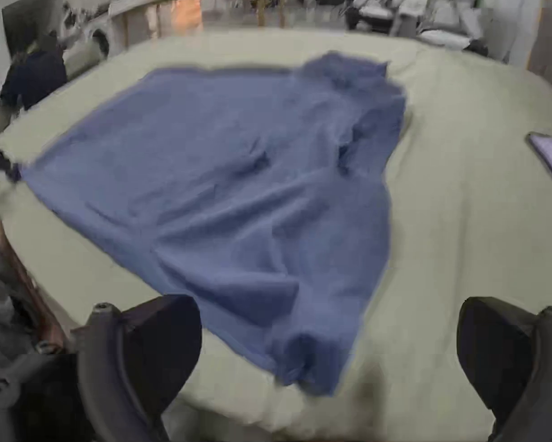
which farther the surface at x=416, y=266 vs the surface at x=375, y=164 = the surface at x=375, y=164
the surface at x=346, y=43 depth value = 617 mm
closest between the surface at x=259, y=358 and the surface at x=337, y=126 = the surface at x=259, y=358
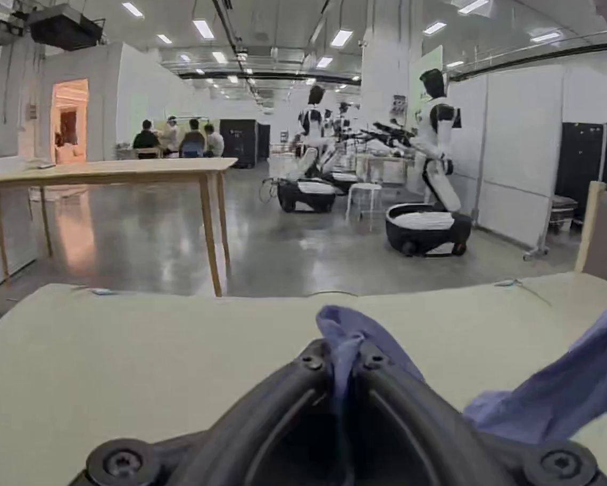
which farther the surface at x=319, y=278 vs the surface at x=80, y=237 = the surface at x=80, y=237
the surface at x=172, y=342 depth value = 621 mm
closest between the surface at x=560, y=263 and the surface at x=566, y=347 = the surface at x=566, y=347
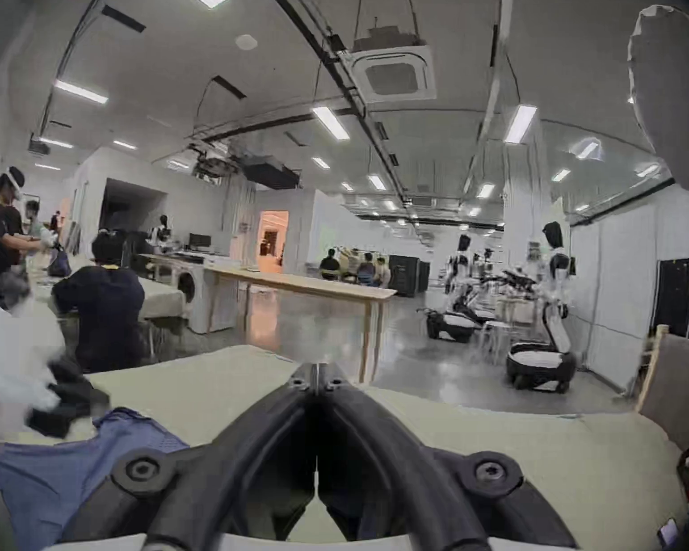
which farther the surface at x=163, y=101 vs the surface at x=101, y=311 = the surface at x=163, y=101
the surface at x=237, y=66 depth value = 4075 mm
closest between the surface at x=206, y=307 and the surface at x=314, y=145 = the surface at x=206, y=307
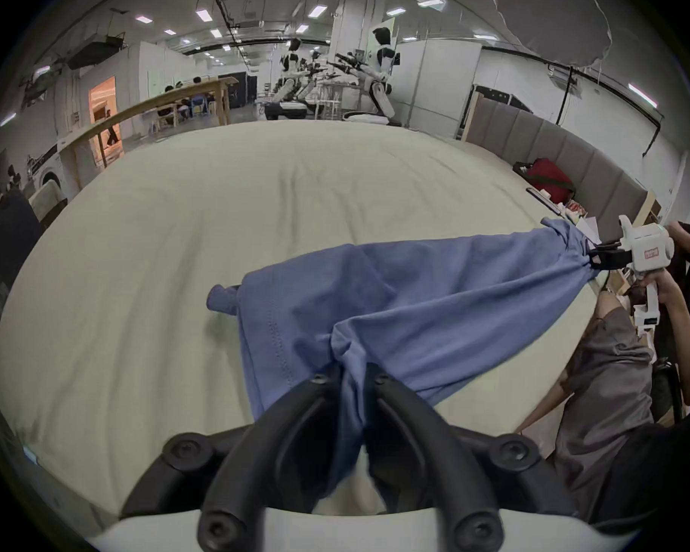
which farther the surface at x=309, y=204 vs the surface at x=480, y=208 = the surface at x=480, y=208
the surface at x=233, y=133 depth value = 566 mm
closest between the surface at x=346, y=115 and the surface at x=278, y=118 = the surface at x=346, y=115
